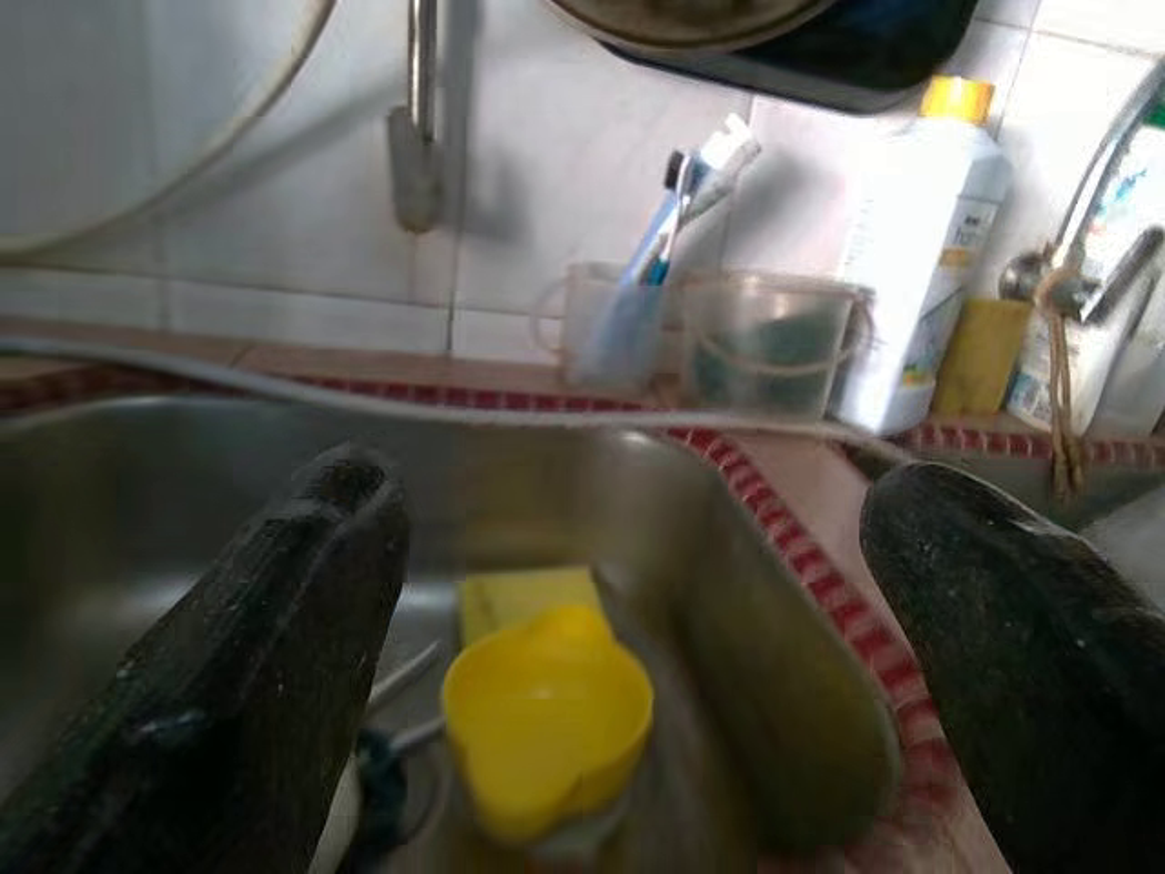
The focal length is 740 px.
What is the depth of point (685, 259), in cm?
53.2
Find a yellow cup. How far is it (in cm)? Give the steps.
Location: (548, 727)
Edges: (456, 759), (648, 681)
Span in pixels = sqrt((648 - 456)^2 + (759 - 681)^2) = 207 px
Actual span ≈ 10.4 cm
Depth = focal length * actual span / span in pixels = 740 * 10.4 / 207 = 37.2 cm
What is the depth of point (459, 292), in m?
0.517
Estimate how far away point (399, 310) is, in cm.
51.4
